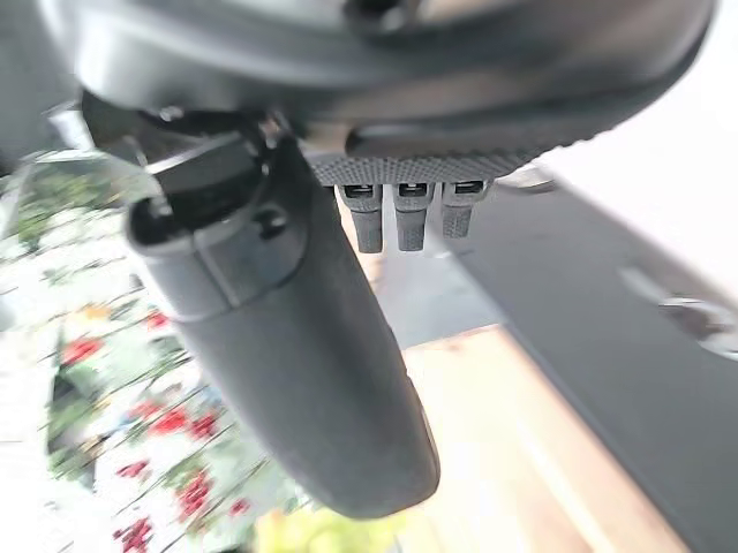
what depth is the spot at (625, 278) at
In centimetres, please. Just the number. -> 49.1
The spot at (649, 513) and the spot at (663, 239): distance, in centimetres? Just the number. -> 44.2
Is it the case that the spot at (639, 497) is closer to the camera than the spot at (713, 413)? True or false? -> true
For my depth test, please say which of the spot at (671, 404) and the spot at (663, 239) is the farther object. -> spot at (663, 239)
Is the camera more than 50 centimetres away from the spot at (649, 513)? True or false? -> false
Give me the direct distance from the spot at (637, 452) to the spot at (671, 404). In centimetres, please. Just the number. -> 7.4
